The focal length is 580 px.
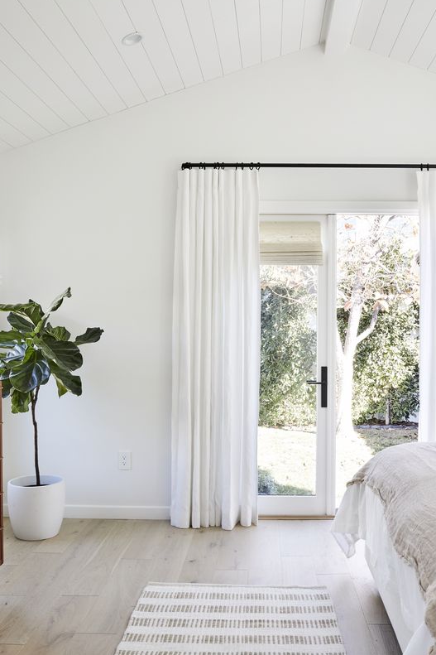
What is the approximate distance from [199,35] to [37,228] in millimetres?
1609

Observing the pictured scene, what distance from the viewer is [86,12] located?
2.79m

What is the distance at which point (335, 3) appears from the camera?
10.5ft

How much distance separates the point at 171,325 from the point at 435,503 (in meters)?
2.32

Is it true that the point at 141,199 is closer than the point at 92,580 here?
No

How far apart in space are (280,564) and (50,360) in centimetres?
172

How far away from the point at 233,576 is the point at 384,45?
332 cm

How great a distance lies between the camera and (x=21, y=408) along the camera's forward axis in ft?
11.3

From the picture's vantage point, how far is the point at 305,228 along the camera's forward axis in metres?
3.87

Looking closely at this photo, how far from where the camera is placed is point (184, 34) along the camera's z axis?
10.7ft

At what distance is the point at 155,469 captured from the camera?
388 cm

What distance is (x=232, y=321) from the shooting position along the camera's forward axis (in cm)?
373

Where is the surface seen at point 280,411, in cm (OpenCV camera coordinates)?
(43, 57, 394)

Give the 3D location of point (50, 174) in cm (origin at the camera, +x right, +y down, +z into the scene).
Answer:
(-111, -102, 393)

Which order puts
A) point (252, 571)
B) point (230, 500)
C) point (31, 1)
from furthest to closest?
point (230, 500), point (252, 571), point (31, 1)

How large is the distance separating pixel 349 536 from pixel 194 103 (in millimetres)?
2840

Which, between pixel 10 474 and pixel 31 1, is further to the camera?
pixel 10 474

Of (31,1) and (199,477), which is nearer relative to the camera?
(31,1)

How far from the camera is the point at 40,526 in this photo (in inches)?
138

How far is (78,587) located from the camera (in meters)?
2.87

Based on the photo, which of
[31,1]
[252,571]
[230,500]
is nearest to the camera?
[31,1]

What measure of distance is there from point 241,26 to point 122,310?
1.88 m

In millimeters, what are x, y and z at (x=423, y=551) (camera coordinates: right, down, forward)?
(606, 662, 1689)
